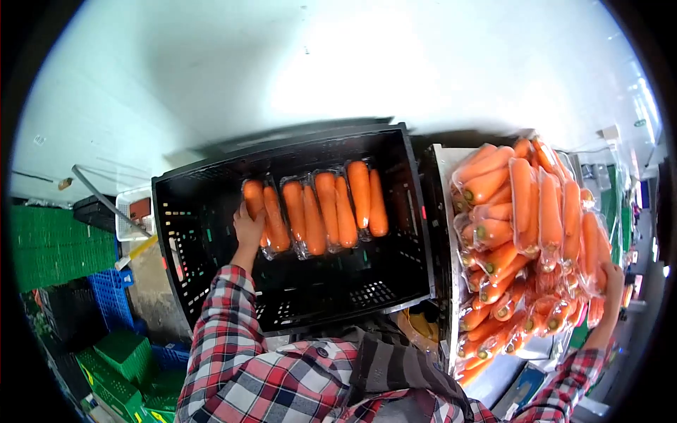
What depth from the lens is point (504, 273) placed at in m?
0.392

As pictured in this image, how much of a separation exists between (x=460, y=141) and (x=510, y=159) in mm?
194

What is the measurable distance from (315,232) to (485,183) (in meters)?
0.439

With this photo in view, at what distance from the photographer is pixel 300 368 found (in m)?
0.164

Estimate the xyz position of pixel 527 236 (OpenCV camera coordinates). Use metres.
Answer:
(0.386, 0.051, 0.331)

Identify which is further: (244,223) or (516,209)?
(244,223)

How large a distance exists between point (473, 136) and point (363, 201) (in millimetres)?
393

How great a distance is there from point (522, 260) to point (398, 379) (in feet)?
1.562

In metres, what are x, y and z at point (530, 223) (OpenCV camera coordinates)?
(0.400, 0.025, 0.333)

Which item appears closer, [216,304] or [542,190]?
[216,304]

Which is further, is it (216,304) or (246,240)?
(246,240)

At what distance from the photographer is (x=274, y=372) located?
0.149 m

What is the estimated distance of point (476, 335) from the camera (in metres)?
0.430

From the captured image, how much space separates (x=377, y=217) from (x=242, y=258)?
1.175ft

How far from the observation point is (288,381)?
0.144 meters

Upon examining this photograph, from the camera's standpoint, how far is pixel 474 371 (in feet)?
1.348

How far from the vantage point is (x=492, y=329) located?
416mm

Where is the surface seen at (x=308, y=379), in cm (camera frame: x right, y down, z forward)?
(-3.3, 15.8, 15.9)

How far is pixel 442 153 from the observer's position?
46.1 cm

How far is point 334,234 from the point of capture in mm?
586

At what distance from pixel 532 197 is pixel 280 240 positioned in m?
0.642
